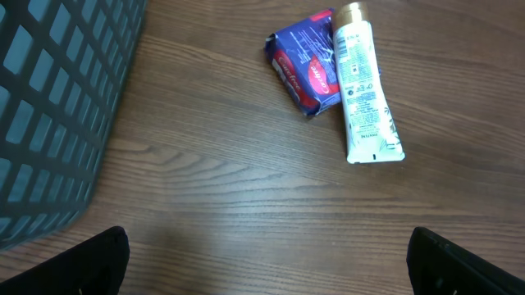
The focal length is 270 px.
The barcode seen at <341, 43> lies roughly 12.6 in from the fingertips.
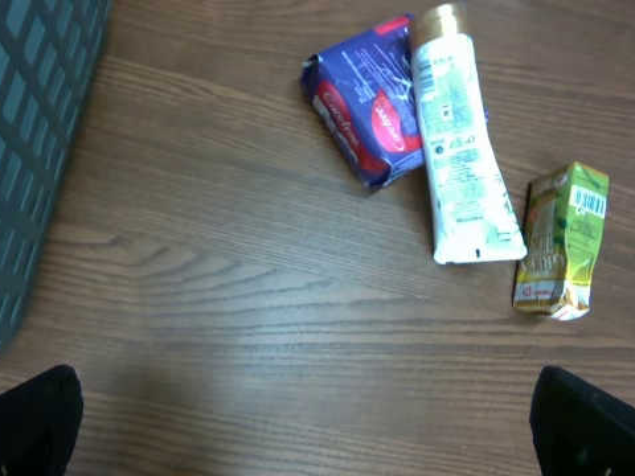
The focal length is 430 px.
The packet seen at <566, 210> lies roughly 14.3 in from the fingertips.
